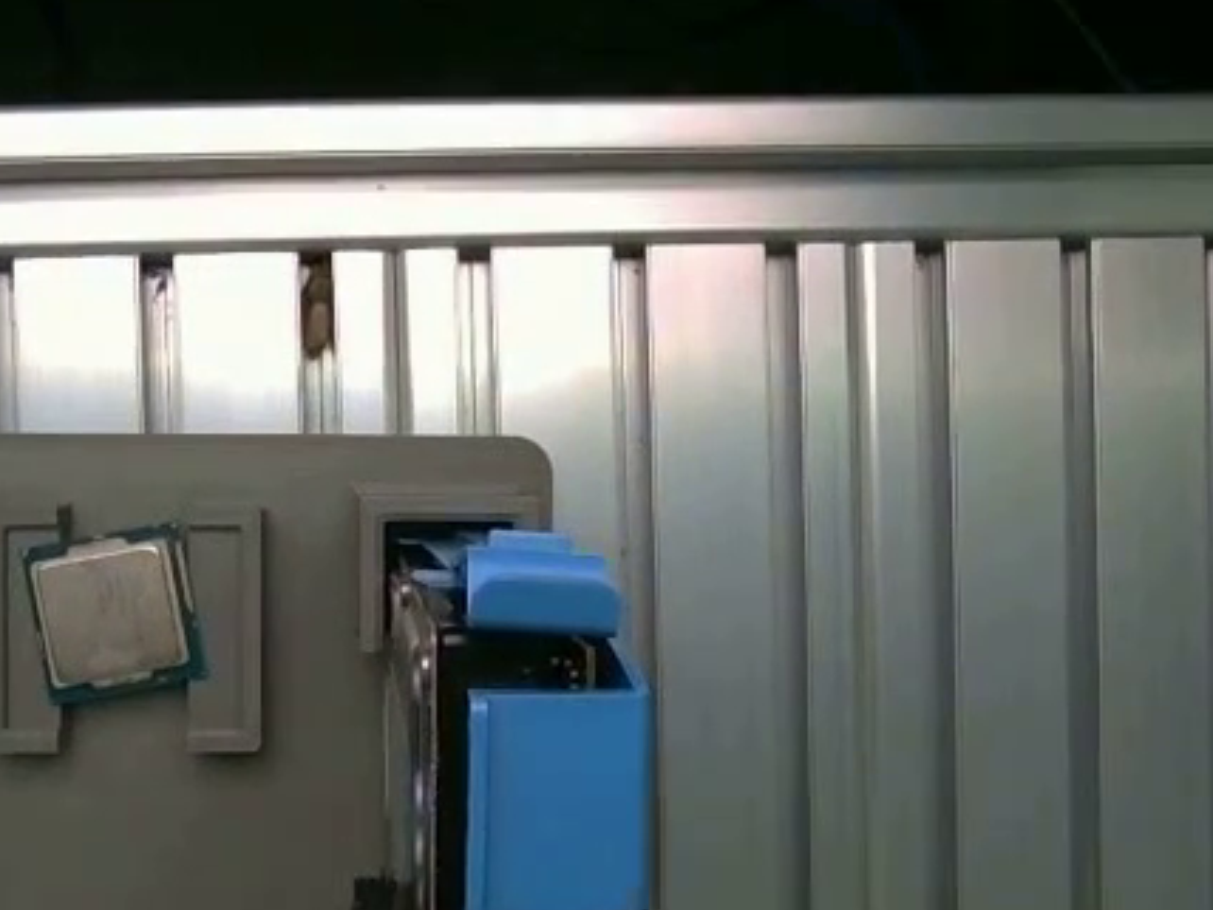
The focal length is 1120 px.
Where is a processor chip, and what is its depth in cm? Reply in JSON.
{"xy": [114, 599], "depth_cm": 26.1}
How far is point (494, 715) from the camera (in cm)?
12.3
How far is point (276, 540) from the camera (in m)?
0.275
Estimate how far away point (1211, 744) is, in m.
0.297
